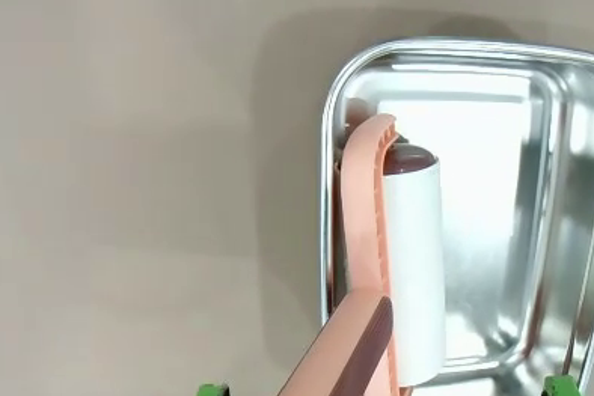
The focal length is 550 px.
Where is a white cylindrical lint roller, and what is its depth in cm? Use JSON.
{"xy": [412, 170], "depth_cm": 20.2}
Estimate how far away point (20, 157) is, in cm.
21.5
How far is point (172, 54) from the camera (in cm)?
21.3
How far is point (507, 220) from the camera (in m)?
0.268
